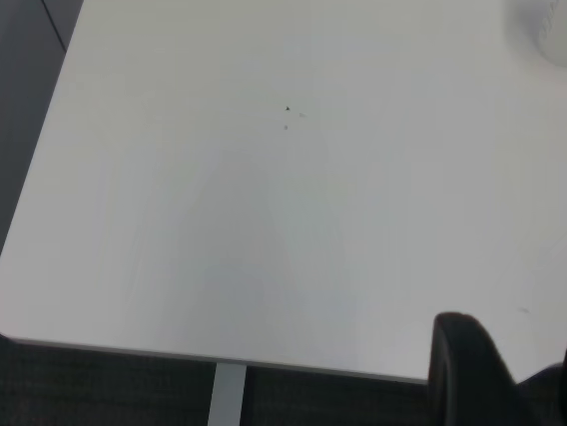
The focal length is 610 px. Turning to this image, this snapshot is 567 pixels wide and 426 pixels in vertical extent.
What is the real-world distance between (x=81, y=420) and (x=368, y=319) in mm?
981

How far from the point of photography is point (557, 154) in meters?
0.541

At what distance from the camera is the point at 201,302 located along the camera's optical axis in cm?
48.6

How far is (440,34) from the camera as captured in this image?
0.600 m

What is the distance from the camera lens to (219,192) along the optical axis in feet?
1.733

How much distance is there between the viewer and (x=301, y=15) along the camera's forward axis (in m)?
0.612

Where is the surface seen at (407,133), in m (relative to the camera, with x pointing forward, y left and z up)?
(0.552, -0.112, 0.072)

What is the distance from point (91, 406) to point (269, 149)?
3.085ft

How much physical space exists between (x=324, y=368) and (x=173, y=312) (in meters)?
0.126

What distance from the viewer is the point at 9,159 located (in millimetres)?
1020

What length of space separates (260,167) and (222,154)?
36mm

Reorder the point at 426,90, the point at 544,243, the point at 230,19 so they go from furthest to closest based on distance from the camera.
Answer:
the point at 230,19, the point at 426,90, the point at 544,243

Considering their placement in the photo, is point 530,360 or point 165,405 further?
point 165,405

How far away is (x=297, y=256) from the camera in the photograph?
502 mm

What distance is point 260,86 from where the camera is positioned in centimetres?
57.6

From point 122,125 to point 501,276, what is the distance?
35.3 centimetres

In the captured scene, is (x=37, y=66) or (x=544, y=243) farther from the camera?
(x=37, y=66)

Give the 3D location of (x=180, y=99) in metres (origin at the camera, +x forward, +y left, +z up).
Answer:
(0.570, 0.096, 0.105)

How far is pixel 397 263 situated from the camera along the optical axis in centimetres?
49.8

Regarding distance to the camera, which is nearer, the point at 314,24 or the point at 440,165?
the point at 440,165

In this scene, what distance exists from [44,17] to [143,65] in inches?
24.11

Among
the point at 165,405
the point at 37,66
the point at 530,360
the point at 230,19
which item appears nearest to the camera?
the point at 530,360

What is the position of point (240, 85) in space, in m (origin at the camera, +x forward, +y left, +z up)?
(0.576, 0.041, 0.120)
